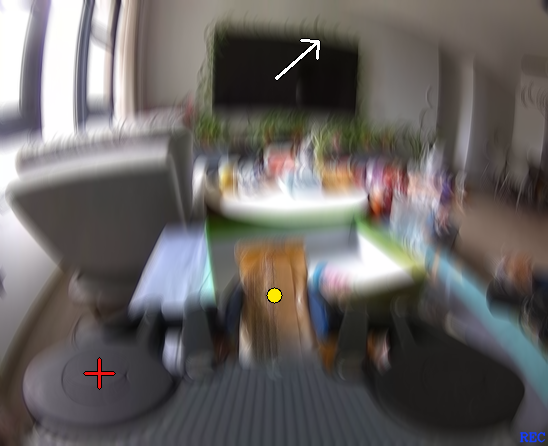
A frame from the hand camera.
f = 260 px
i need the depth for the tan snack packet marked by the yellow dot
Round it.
14 centimetres.
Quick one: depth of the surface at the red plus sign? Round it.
5 centimetres.
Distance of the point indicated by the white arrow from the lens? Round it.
220 centimetres.
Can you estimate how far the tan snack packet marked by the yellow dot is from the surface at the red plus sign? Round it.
11 centimetres.
